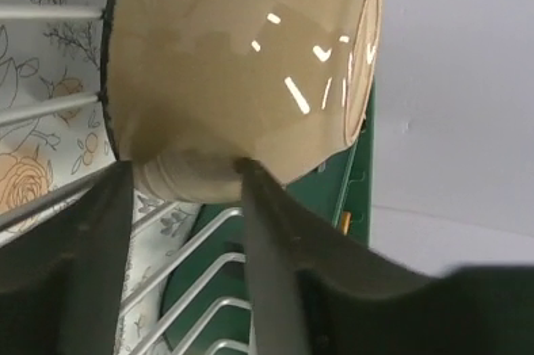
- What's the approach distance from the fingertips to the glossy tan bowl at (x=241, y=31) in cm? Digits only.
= 1.8
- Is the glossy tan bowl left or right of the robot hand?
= right
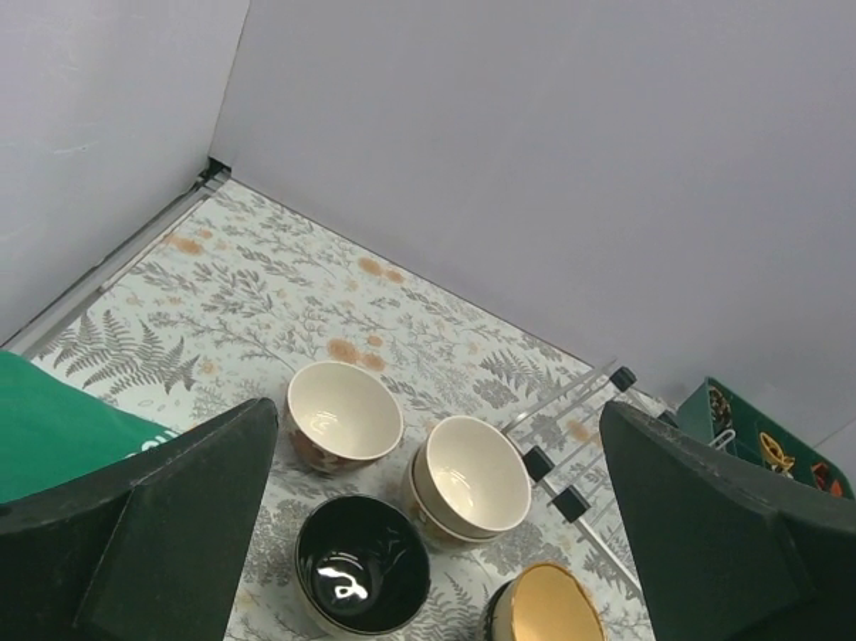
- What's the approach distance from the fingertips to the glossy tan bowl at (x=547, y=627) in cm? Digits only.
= 3.9
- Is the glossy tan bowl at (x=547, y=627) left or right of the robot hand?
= right
